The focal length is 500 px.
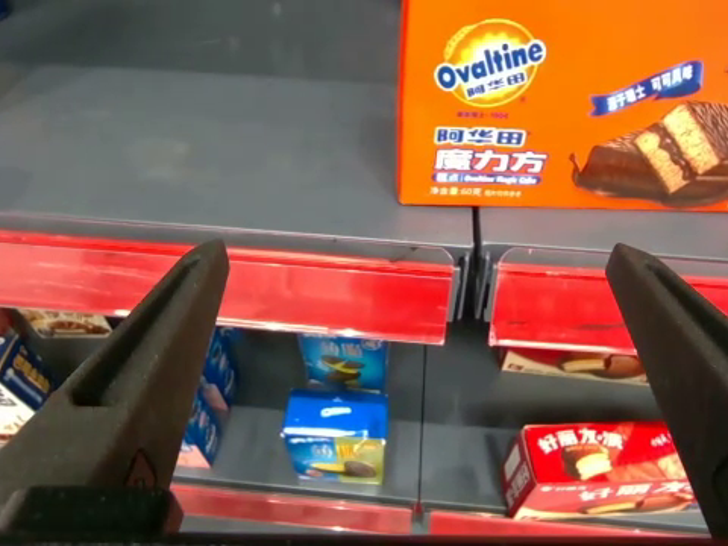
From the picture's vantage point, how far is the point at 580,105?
0.195 metres

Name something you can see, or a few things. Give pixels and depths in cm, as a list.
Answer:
- orange box (616, 99): 19.1 cm

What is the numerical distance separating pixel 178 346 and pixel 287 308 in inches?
5.66

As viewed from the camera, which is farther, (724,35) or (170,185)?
(170,185)

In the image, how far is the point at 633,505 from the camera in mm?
486

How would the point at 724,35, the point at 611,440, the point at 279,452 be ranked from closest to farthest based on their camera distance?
the point at 724,35 → the point at 611,440 → the point at 279,452

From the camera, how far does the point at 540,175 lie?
0.223 m

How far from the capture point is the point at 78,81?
1.044 feet

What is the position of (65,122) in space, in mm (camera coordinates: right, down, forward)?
(-169, -86, 291)

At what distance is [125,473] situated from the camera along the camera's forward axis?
0.242 feet

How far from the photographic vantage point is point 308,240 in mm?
231

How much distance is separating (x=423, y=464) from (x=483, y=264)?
39.9 centimetres

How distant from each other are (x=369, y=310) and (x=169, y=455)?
0.149m

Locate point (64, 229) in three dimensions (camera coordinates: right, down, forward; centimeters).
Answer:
(-14.1, -2.0, 24.2)

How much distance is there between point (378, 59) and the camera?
0.330 metres

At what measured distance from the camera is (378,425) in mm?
458

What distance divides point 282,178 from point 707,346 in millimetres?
208
